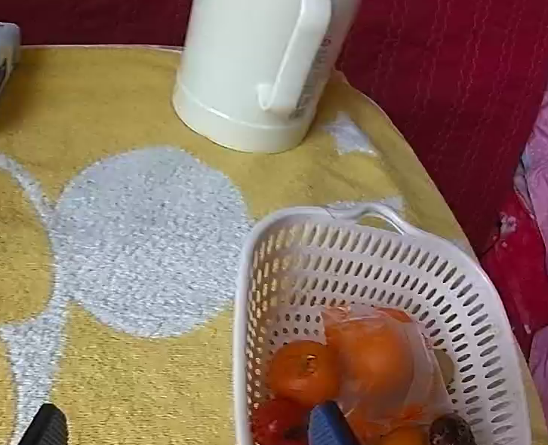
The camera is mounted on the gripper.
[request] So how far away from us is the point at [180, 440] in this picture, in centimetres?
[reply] 21.4 cm
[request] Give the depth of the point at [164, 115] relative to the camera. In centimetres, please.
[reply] 38.4 cm
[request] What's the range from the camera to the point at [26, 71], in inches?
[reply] 14.4 in
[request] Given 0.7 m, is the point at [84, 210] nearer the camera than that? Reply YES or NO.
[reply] YES
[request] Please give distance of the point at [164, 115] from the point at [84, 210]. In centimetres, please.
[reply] 13.2 cm
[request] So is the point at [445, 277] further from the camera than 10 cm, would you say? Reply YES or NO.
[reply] YES
